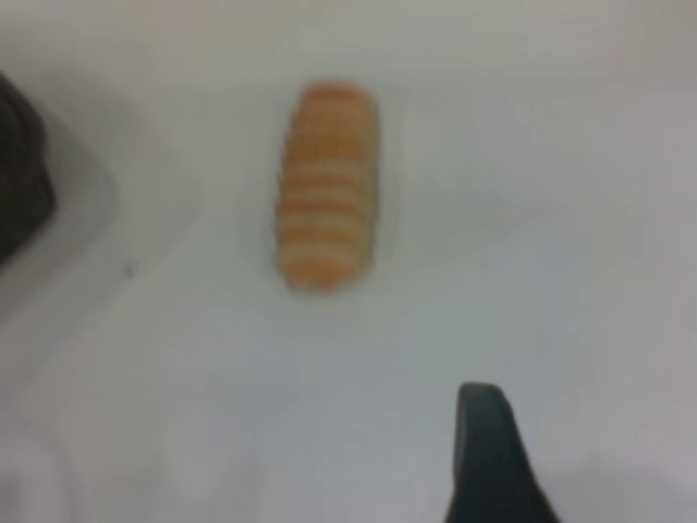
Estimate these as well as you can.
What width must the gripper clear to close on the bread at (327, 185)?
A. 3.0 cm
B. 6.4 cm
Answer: B. 6.4 cm
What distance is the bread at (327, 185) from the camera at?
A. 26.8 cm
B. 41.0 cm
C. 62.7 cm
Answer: B. 41.0 cm
